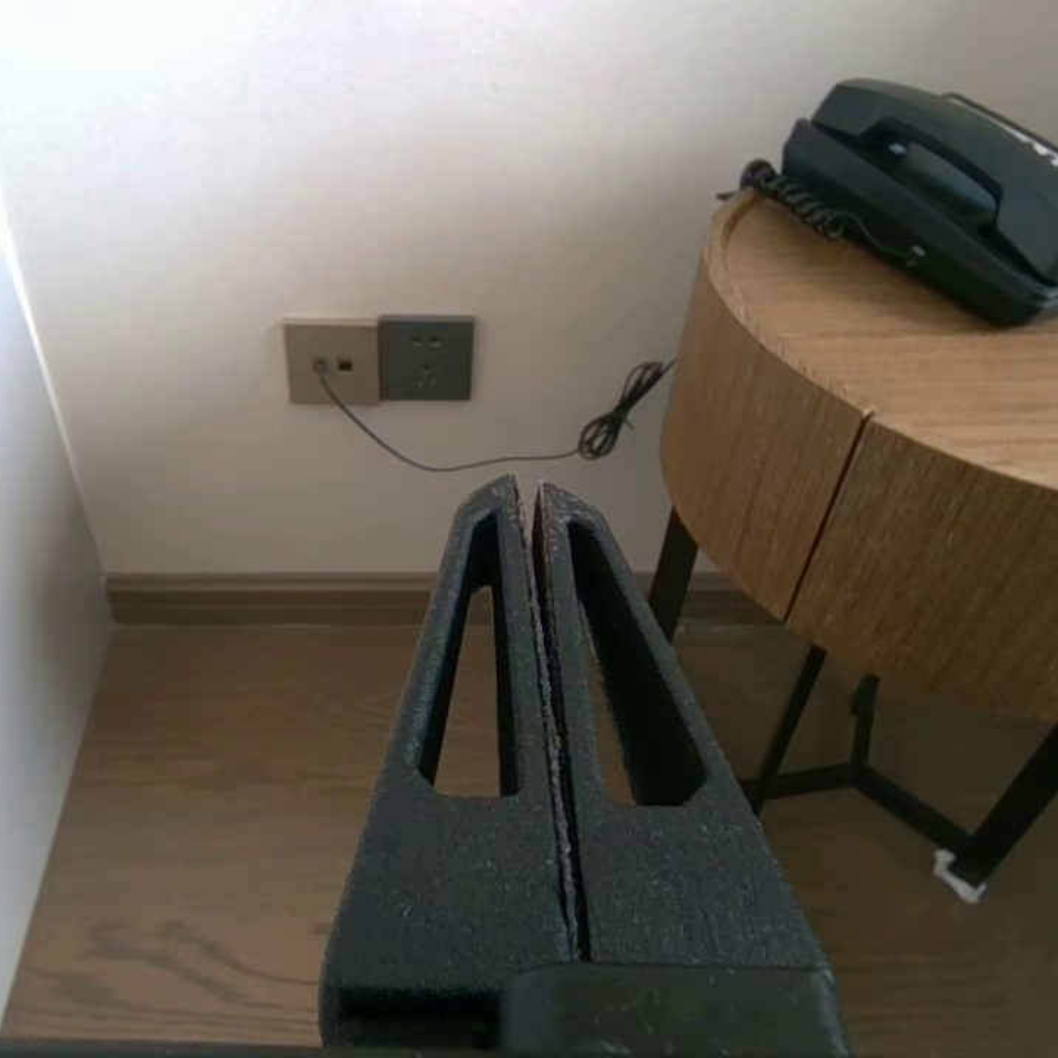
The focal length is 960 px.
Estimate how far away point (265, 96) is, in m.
0.75
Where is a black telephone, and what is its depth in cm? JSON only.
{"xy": [1026, 229], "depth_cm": 53.2}
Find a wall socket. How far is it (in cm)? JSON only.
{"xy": [334, 343], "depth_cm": 90.7}
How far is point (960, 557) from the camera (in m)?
0.48
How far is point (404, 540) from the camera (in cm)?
110.1
